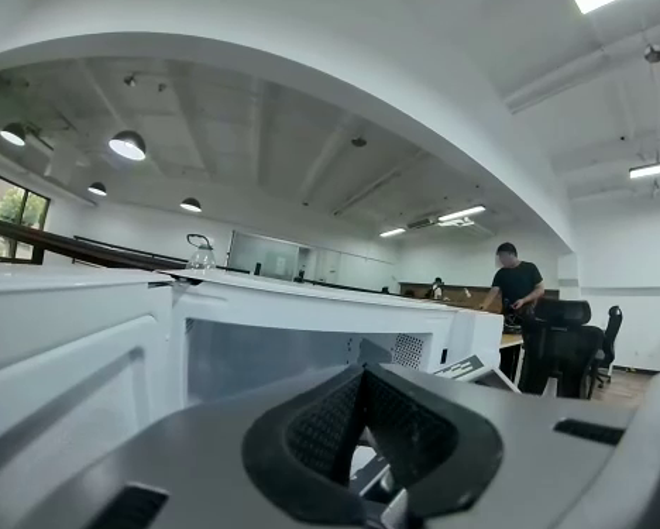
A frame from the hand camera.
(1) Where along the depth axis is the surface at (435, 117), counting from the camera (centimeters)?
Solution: 120.8
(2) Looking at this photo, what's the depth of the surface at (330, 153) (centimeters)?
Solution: 386.3
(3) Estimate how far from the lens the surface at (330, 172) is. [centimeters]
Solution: 459.0
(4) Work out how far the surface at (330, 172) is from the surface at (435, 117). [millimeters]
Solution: 3610
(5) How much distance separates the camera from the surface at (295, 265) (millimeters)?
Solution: 6001
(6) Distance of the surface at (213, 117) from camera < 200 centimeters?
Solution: Nope
